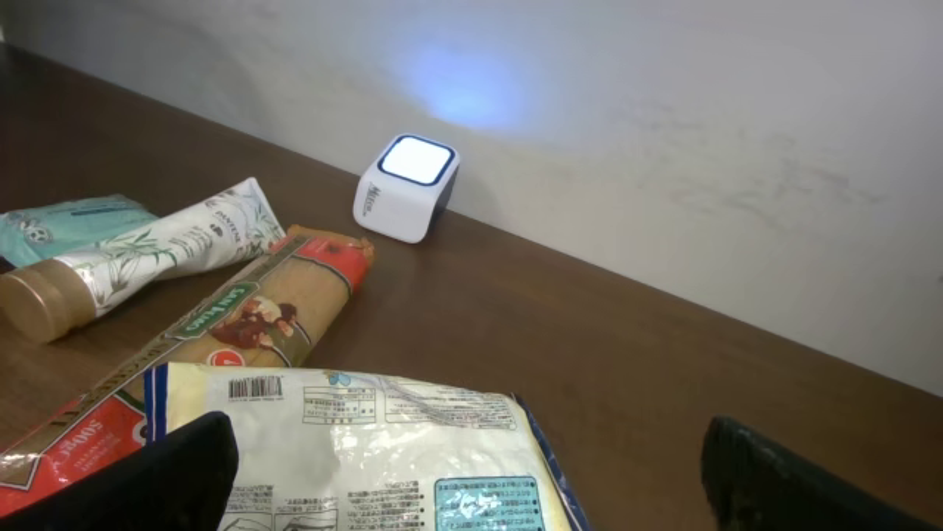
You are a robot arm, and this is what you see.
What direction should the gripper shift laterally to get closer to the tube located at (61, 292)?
Left.
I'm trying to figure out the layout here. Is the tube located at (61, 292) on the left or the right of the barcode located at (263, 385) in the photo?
Left.
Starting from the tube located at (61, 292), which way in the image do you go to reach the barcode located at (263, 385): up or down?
Down.
